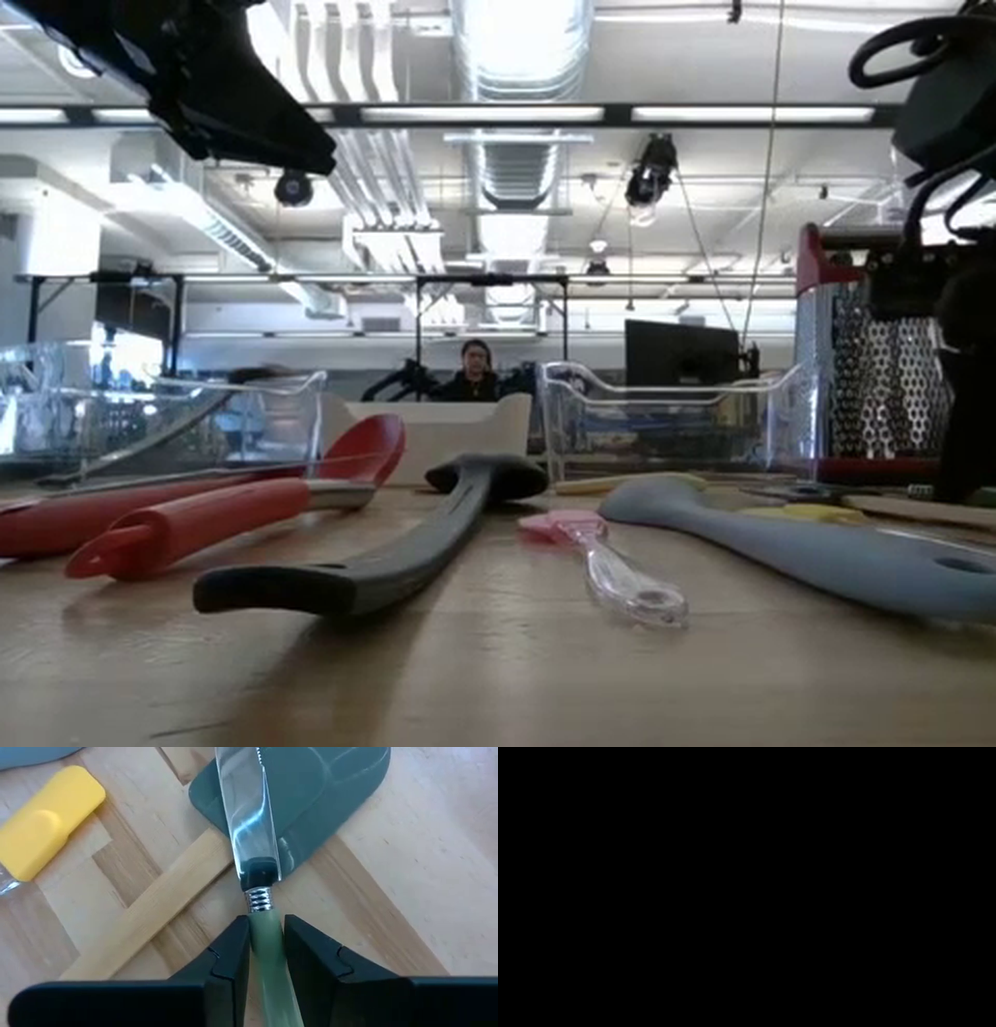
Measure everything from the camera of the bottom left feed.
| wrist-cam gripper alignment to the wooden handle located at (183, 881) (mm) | left by 38 / up by 20 |
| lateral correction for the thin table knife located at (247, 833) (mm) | left by 10 |
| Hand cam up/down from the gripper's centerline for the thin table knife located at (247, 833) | up |
